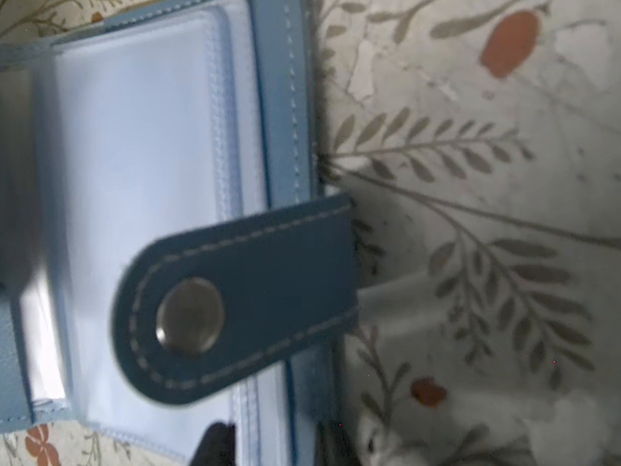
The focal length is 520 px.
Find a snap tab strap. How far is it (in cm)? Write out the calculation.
Pixel: (233, 296)
Edge pixels: (218, 224), (256, 373)
Apparent span = √((256 − 218)² + (373 − 224)²) = 154 px
Physical span ≈ 2.1 cm
Depth = focal length × physical span ÷ apparent span = 520 × 2.1 ÷ 154 = 7.1 cm
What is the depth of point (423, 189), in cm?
9.7
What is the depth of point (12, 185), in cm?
14.3
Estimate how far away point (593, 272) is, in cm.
8.3
